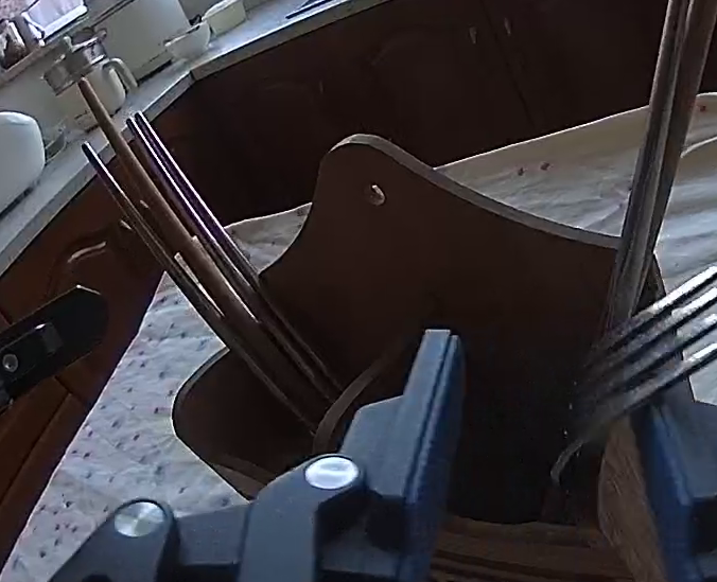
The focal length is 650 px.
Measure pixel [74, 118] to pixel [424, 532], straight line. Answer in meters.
1.62m
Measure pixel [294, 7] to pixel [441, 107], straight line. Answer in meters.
0.46m
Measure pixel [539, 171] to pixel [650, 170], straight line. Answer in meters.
0.33m
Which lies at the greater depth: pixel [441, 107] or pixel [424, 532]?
Pixel [441, 107]
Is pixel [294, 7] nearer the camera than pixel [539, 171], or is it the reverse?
Pixel [539, 171]
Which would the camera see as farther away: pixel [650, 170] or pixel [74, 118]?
Pixel [74, 118]
